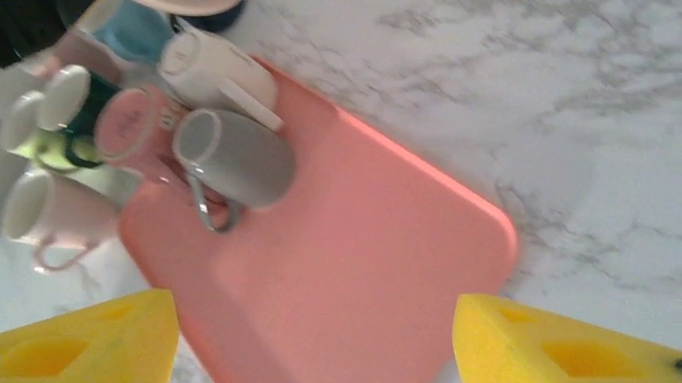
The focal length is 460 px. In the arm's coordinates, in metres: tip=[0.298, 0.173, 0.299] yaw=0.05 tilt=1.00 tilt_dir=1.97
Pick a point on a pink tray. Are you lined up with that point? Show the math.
Pink tray: at (316, 307)
Where the gripper would land if it went straight down: (506, 356)
Error right in the picture ≈ -0.147 m
Error up in the picture ≈ 0.040 m
Picture right, in the arm's axes = (cos(yaw), sin(yaw)) = (cos(0.05), sin(0.05)) = (0.999, 0.050)
Picture up, in the arm's axes = (-sin(yaw), cos(yaw)) = (-0.050, 0.999)
Move = error right × picture right + error up × picture up = -0.147 × (0.999, 0.050) + 0.040 × (-0.050, 0.999) = (-0.149, 0.033) m
New position = tip + move = (0.298, 0.173) + (-0.149, 0.033) = (0.149, 0.206) m
Length of the move = √((-0.149)² + 0.033²) = 0.153 m
Lined up (within 0.02 m)? 0.153 ≥ 0.02, so no
